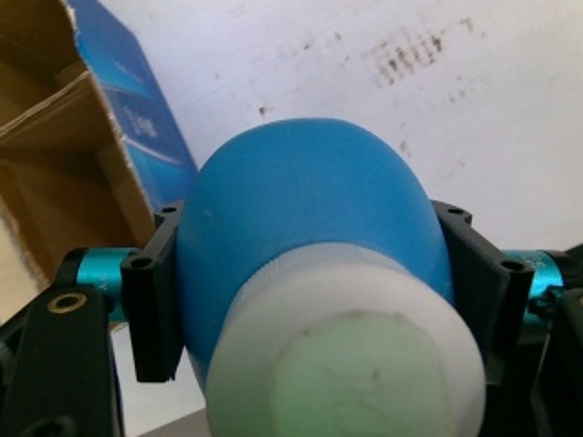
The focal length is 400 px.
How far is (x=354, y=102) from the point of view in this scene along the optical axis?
1.305ft

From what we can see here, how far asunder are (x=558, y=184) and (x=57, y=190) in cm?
46.4

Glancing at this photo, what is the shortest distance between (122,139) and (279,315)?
223 mm

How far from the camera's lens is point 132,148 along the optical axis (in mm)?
249

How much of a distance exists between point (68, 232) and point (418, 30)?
1.212 feet

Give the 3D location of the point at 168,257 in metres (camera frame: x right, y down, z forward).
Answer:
(-0.027, 0.009, 0.085)

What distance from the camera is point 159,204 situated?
0.844 feet

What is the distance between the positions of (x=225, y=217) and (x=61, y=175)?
31.5 centimetres

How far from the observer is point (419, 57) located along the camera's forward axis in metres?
0.391

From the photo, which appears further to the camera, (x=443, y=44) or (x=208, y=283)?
(x=443, y=44)

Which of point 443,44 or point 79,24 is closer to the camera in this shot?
point 79,24

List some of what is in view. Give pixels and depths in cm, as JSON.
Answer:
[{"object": "white cap", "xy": [343, 355], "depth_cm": 5.3}]

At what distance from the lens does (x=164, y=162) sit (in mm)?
308

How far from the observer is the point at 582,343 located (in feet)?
0.208

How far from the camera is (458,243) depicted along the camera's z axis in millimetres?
94

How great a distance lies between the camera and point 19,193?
0.274 meters

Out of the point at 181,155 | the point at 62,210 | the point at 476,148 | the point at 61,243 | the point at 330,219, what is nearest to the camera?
the point at 330,219

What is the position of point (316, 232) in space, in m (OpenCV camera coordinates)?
(0.005, 0.003, 0.076)
